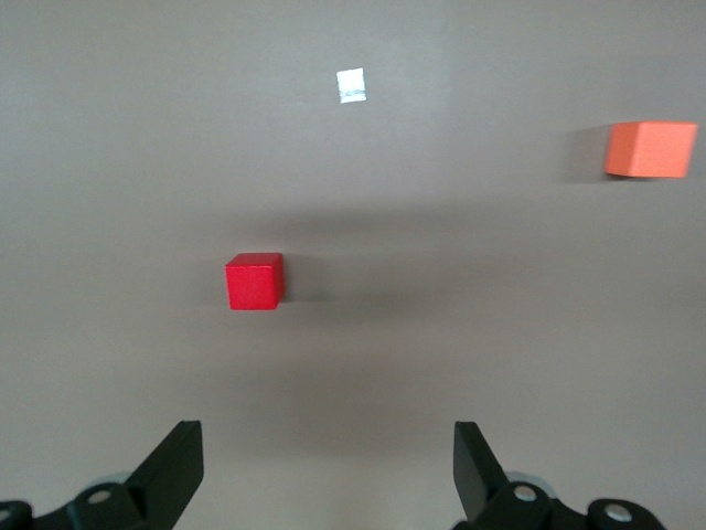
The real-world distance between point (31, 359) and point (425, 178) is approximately 51.1 centimetres.
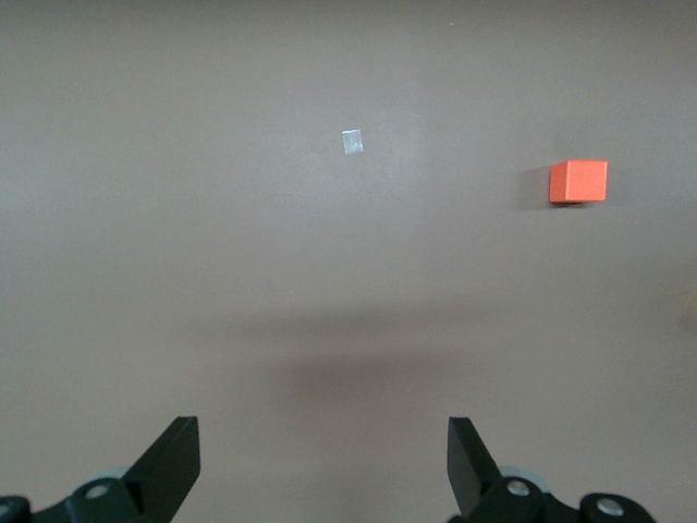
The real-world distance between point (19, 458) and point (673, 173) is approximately 99.7 centimetres.
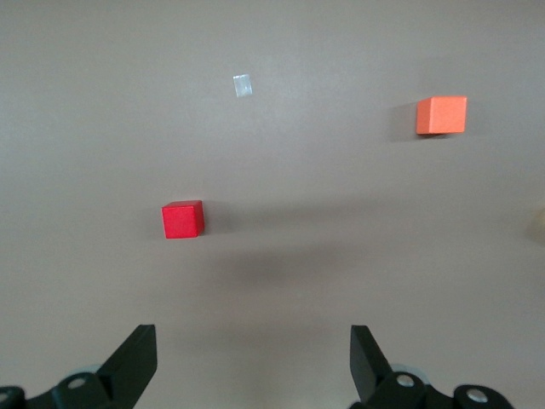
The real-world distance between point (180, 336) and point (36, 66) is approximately 48.2 centimetres.
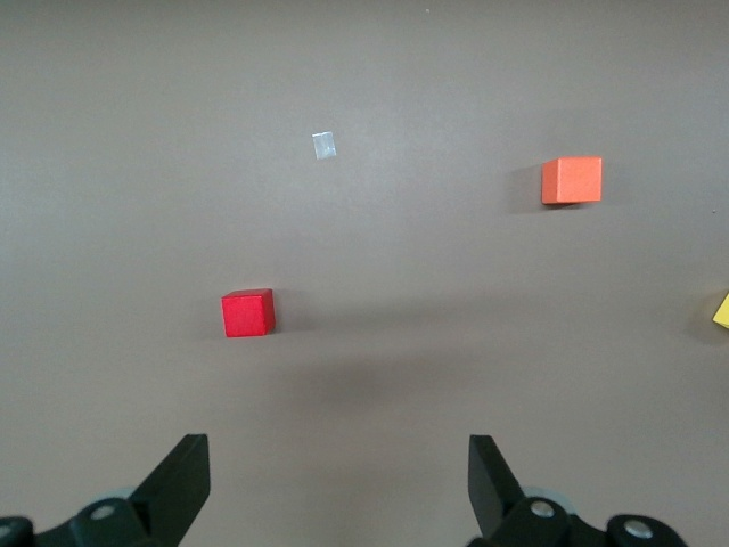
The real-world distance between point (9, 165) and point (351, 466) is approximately 56.9 centimetres.
